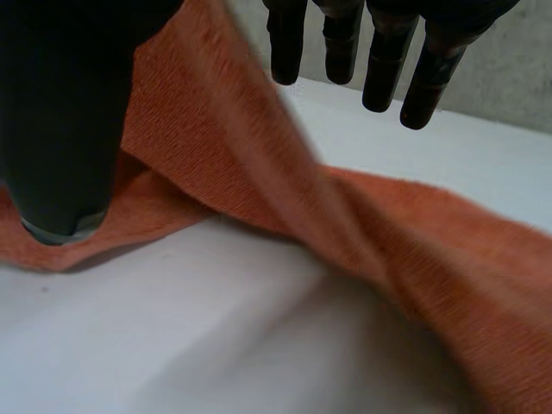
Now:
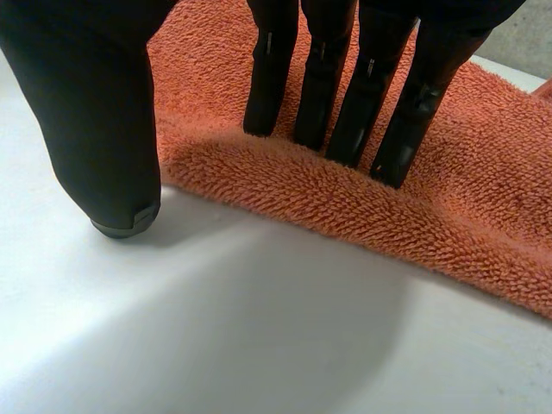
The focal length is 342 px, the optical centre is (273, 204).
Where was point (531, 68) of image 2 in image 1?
[500, 118]
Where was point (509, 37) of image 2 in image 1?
[474, 95]
